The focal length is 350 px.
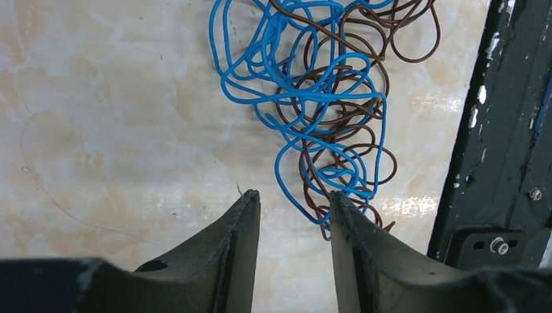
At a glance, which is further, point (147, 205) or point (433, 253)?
point (433, 253)

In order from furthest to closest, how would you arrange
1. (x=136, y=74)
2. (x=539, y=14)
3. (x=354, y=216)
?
(x=539, y=14) > (x=136, y=74) > (x=354, y=216)

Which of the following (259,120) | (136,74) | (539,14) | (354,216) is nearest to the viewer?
(354,216)

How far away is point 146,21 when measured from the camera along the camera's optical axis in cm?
15.9

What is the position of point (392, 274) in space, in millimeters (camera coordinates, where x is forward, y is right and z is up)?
(65, 22, -22)

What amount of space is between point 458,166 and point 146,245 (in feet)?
0.676

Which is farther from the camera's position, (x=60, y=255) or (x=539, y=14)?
(x=539, y=14)

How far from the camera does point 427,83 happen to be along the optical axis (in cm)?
21.3

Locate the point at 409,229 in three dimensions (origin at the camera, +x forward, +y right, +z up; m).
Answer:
(0.240, 0.094, -0.051)

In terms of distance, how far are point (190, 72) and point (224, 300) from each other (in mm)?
120

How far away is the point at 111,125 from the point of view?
166 millimetres

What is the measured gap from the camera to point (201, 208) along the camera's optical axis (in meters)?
0.191

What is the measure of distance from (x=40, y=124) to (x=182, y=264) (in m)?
0.122

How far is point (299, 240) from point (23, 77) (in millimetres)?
161

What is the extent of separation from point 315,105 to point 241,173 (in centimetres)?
5.5

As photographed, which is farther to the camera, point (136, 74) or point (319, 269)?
point (319, 269)

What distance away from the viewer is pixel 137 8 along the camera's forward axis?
6.15 inches

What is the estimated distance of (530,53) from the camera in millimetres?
228

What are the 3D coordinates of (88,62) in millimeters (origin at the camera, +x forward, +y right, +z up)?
(157, -82, 41)

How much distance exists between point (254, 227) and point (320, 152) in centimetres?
8.5

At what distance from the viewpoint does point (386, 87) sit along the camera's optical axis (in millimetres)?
203

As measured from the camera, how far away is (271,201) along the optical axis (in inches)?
7.95

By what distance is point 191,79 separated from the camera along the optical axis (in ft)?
0.561
